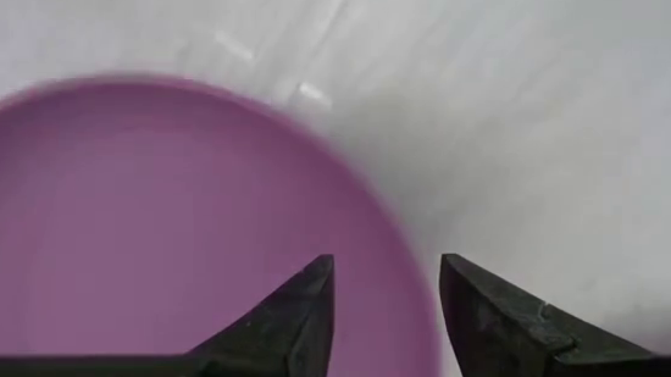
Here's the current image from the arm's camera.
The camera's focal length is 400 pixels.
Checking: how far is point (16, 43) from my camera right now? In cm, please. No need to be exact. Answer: 15
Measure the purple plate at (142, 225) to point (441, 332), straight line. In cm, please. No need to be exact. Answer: 13
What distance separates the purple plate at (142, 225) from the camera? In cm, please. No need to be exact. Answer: 16
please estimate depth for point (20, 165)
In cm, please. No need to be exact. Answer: 15
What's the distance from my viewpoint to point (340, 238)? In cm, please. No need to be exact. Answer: 16
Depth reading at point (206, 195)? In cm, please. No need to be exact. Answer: 16
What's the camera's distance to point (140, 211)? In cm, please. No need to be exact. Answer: 16
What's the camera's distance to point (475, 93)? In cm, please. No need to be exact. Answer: 15
